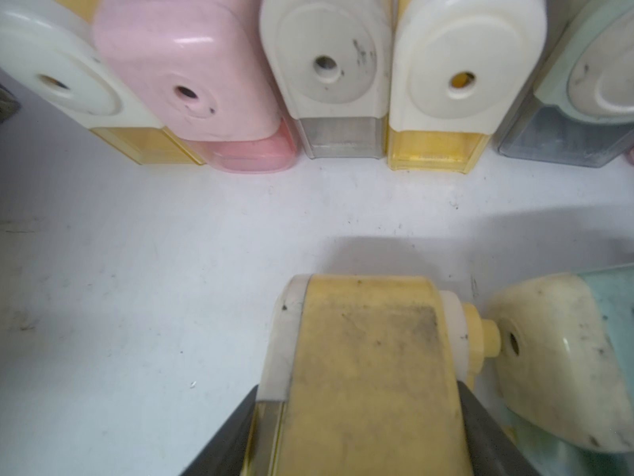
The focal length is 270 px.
(1) I need to know: is the yellow sharpener at x=367, y=350 over 0.2 meters from the camera?
Solution: No.
(2) Need the closer of the spot at pixel x=272, y=386 and the spot at pixel x=105, y=247 to the camera. Use a full sentence.
Solution: Comparing the spot at pixel x=272, y=386 with the spot at pixel x=105, y=247, the nearer to the camera is the spot at pixel x=272, y=386.
(3) Could you estimate how far the spot at pixel x=67, y=360 is from the camera, in m? Use a full sentence.
Solution: The spot at pixel x=67, y=360 lies at roughly 0.152 meters from the camera.
(4) The spot at pixel x=598, y=133 is how far from the camera, in m? Use a full sentence.
Solution: The spot at pixel x=598, y=133 appears at a camera distance of 0.118 meters.
(5) camera distance: the spot at pixel x=75, y=40 less than the spot at pixel x=183, y=180?
Solution: Yes.
(6) Guess how far the spot at pixel x=444, y=439 is from the lens. Report lengths in m. Use a full sentence.
Solution: The spot at pixel x=444, y=439 sits 0.072 meters from the camera.
(7) Estimate the distance that separates the spot at pixel x=105, y=247 and the yellow sharpener at x=367, y=350. Report lengths in m. Use a full sentence.
Solution: The spot at pixel x=105, y=247 and the yellow sharpener at x=367, y=350 are 0.169 meters apart.
(8) Quick check: how far is the spot at pixel x=183, y=180 from the spot at pixel x=598, y=133, in m? Use a full sentence.
Solution: The 3D distance between the spot at pixel x=183, y=180 and the spot at pixel x=598, y=133 comes to 0.223 meters.
